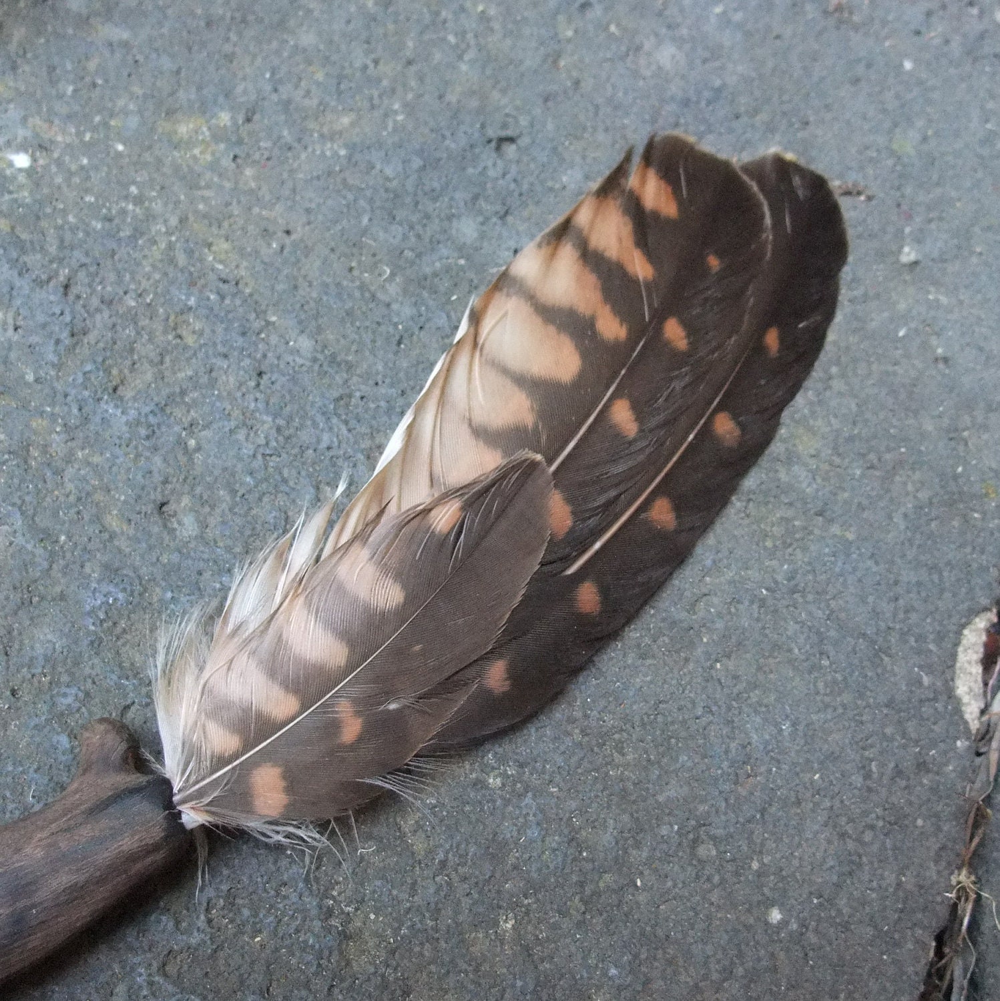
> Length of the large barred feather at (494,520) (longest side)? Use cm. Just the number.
12.0
